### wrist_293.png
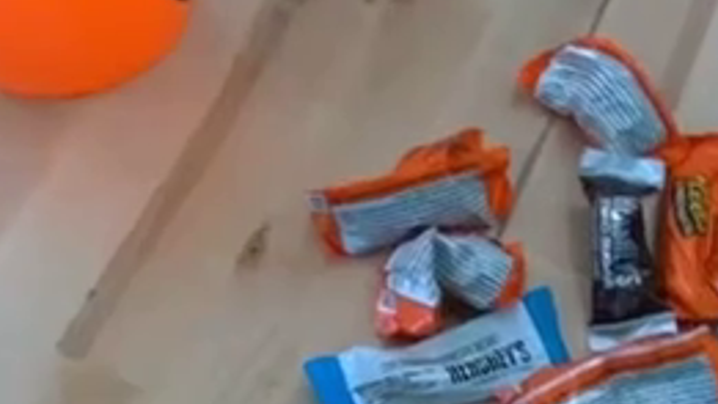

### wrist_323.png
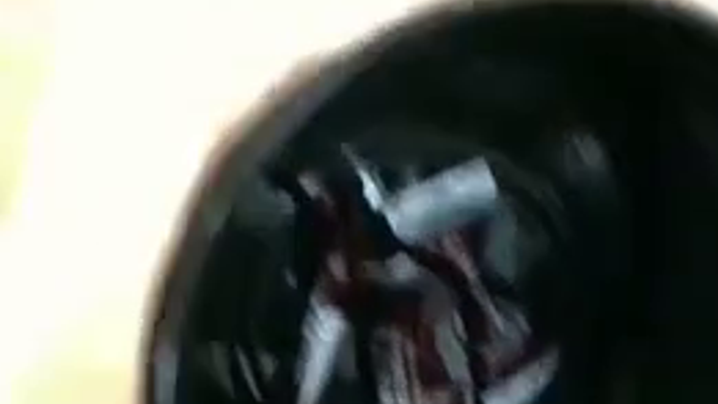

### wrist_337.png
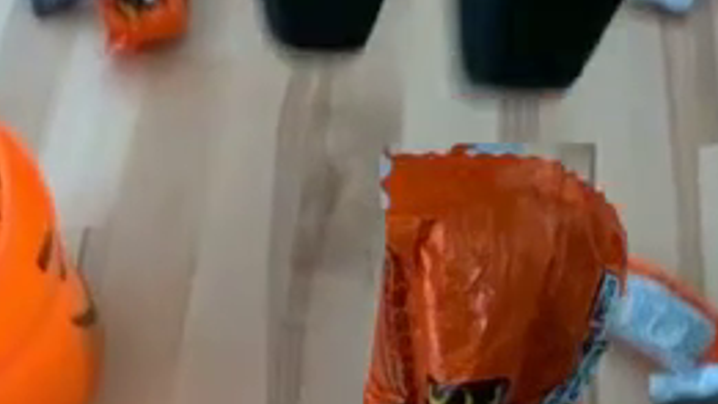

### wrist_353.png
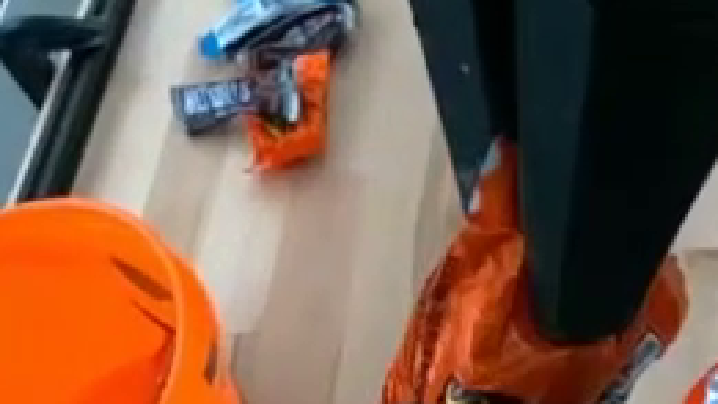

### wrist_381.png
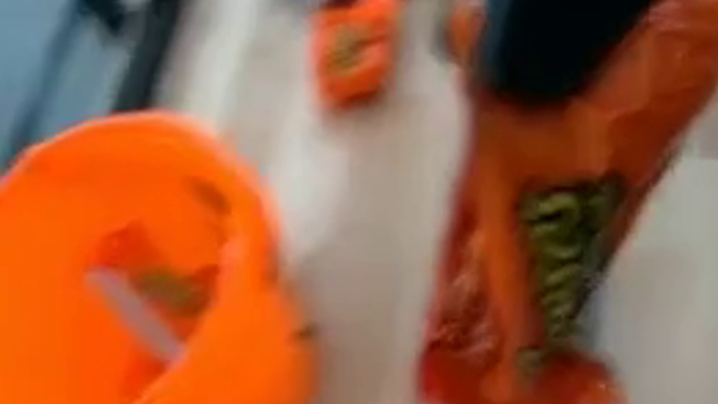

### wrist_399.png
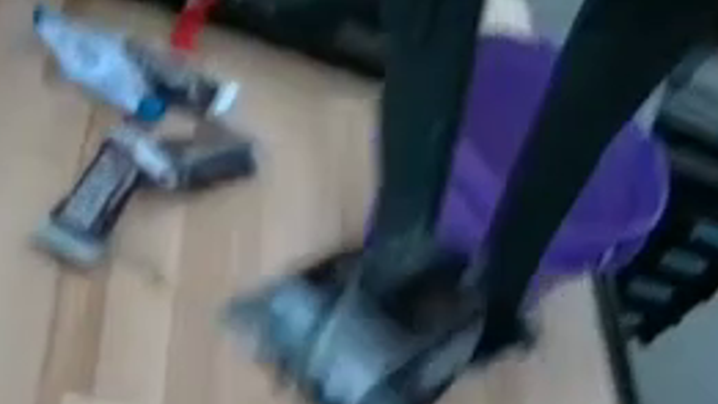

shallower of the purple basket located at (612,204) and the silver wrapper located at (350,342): the silver wrapper
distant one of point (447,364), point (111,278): point (111,278)
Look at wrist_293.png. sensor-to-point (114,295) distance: 33.4 centimeters
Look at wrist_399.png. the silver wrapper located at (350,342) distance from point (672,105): 70.1 centimeters
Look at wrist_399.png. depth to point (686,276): 77.3 centimeters
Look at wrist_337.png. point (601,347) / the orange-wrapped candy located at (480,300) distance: 1.8 centimeters
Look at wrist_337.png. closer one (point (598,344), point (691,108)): point (598,344)
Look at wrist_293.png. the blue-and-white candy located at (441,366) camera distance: 30.5 centimeters
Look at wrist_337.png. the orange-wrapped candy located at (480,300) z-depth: 9.7 centimeters
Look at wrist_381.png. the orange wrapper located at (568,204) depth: 10.6 centimeters
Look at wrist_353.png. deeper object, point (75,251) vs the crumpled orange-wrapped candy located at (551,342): point (75,251)
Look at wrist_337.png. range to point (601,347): 10.4 centimeters
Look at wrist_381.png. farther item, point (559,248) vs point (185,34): point (185,34)
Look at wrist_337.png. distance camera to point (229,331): 38.2 centimeters
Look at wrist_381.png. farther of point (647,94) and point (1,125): point (1,125)
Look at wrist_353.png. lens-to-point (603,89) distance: 8.4 centimeters
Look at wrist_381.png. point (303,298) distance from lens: 44.4 centimeters
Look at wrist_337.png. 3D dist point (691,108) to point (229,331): 22.8 centimeters
